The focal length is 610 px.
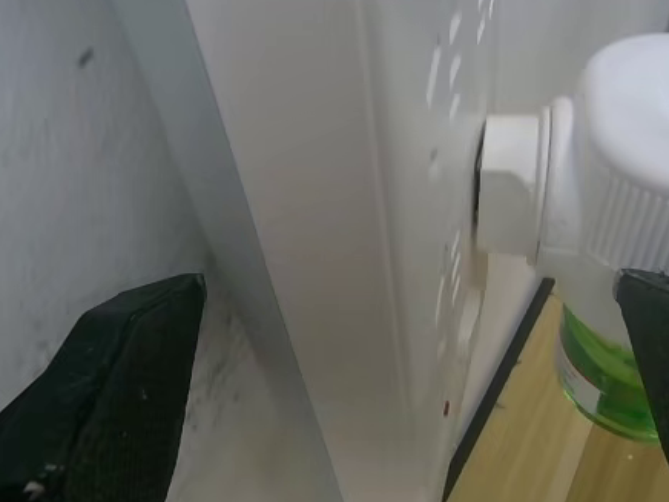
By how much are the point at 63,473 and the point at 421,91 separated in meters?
0.06

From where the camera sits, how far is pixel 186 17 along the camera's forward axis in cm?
6.8

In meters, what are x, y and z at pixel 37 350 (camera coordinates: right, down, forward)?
(-0.041, 0.014, 0.086)

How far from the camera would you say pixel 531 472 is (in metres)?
0.36

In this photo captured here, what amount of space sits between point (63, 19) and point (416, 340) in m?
0.07

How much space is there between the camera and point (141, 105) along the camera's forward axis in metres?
0.08

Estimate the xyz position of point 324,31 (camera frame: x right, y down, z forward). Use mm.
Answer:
(-1, -23, 64)

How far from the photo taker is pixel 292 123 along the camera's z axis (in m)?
0.07

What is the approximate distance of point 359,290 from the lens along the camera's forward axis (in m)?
0.09

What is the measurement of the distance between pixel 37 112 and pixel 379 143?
4.2 cm

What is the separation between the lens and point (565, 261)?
0.11 m

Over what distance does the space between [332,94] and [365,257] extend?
1.01 inches

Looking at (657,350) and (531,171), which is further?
(531,171)

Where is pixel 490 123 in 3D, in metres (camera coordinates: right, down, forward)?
(0.033, -0.027, 0.125)

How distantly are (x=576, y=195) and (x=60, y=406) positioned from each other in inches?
3.59

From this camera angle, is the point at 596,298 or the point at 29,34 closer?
the point at 29,34

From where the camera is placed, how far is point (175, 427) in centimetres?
8.3

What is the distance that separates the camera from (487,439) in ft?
1.25

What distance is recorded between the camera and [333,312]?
0.09 metres

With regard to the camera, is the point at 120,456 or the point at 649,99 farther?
the point at 649,99
